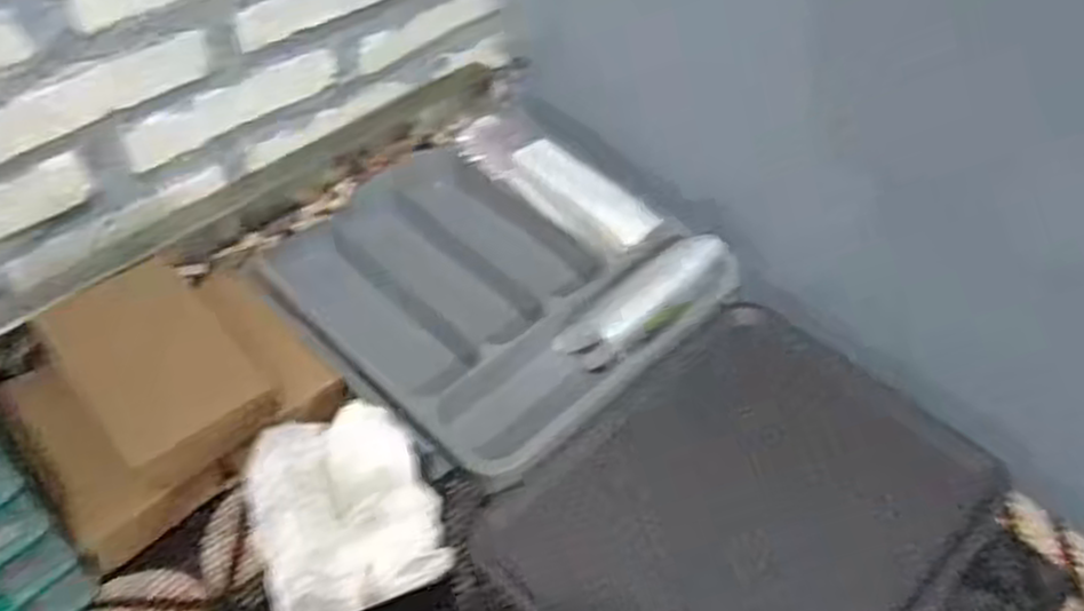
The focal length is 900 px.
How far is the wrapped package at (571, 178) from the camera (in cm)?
86.7
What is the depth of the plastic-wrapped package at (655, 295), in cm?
76.7
